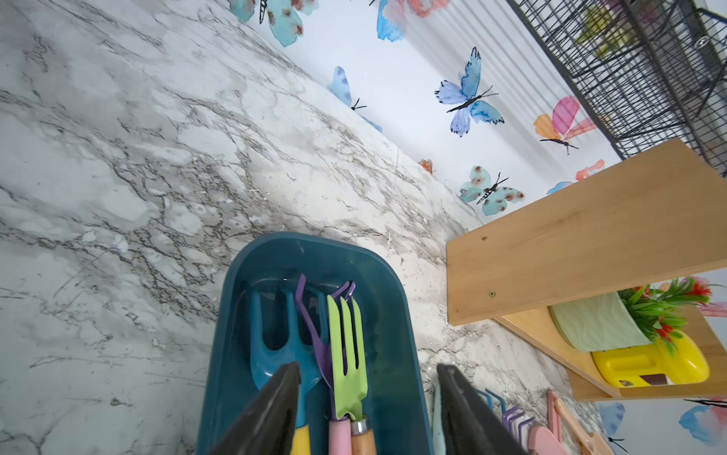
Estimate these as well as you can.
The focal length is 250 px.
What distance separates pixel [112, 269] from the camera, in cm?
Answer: 18.6 centimeters
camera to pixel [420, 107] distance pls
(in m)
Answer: 0.482 meters
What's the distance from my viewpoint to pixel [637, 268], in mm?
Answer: 251 millimeters
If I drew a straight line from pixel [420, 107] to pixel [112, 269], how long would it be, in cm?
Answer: 48.0 centimeters
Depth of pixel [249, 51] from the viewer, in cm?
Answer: 37.9 centimeters
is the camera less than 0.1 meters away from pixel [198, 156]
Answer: No
